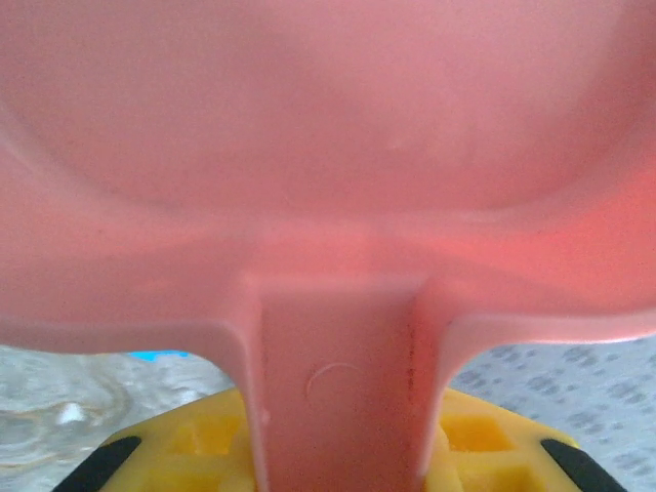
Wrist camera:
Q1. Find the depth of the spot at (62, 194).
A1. Around 7 cm.

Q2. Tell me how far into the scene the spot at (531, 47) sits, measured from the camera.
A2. Around 7 cm.

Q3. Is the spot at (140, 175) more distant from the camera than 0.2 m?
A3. Nope.

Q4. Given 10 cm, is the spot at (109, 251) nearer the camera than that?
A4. Yep.

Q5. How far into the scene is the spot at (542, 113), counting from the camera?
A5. Around 7 cm.

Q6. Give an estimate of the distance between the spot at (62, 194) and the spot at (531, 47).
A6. Around 9 cm.

